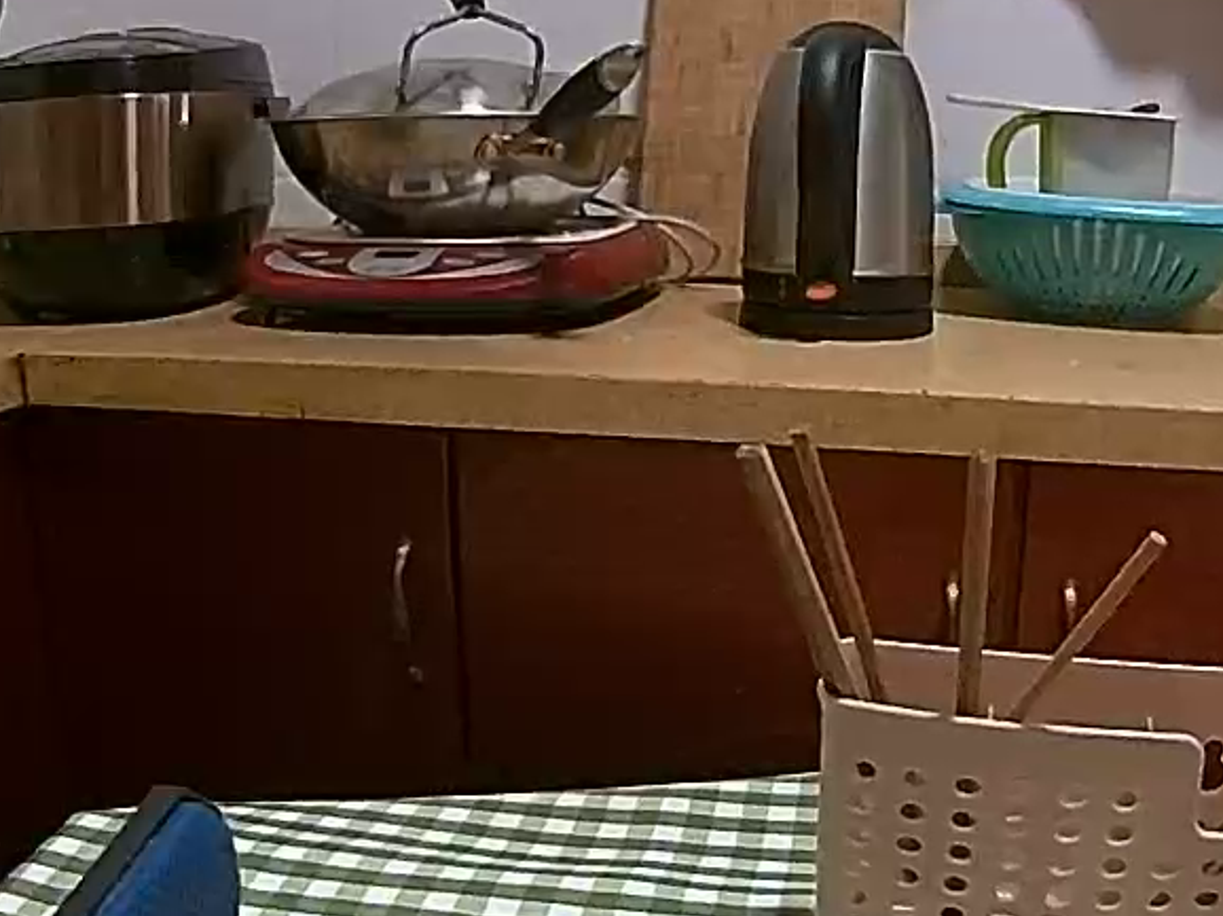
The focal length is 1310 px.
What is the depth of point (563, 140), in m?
1.000
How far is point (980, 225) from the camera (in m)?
1.076
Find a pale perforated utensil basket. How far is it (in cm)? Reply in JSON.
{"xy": [1008, 881], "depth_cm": 45.1}
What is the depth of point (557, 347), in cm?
88.8
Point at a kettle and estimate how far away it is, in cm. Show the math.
Pixel: (843, 125)
Edges: (747, 177), (931, 183)
Apparent size = sqrt((931 - 747)^2 + (183 - 177)^2) = 184 px
Actual size ≈ 13.7 cm
Distance = focal length * actual size / apparent size = 1310 * 13.7 / 184 = 97.5 cm
